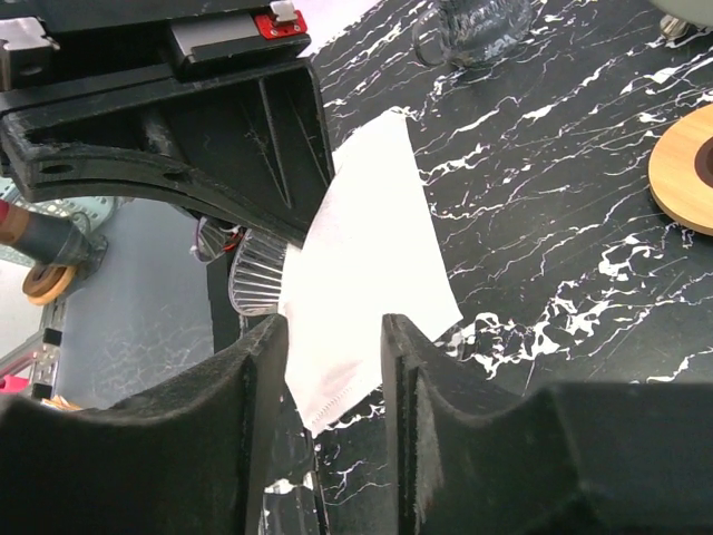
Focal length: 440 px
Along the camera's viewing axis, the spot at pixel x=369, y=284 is 16 centimeters out.
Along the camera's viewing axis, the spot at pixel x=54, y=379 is 76 centimeters out.
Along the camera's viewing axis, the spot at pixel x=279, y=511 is 43 centimeters out.
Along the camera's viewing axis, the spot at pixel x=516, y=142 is 46 centimeters out.
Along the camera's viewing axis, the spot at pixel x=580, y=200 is 40 centimeters out.
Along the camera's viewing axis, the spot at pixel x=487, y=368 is 38 centimeters out.
